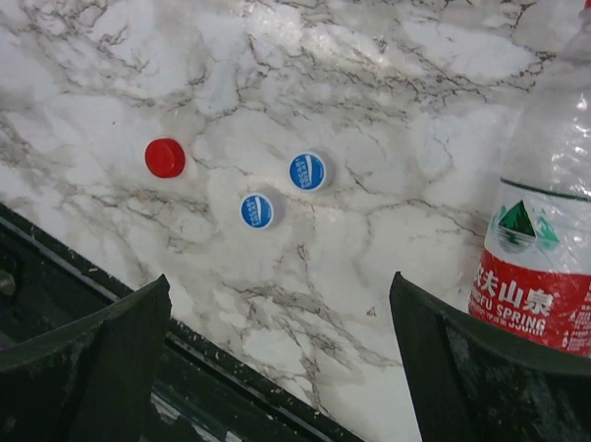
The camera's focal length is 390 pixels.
Quick one: in the image, is the blue cap seen at [256, 206] down or up from the red label?
Up
Toward which side of the frame must the red label be moved to get to the red cap seen at [165, 157]? Say left or right.
Left
The blue cap seen at [256, 206] stays where it is. Does the bottle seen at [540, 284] need to move up or down in the image to get there?
Up
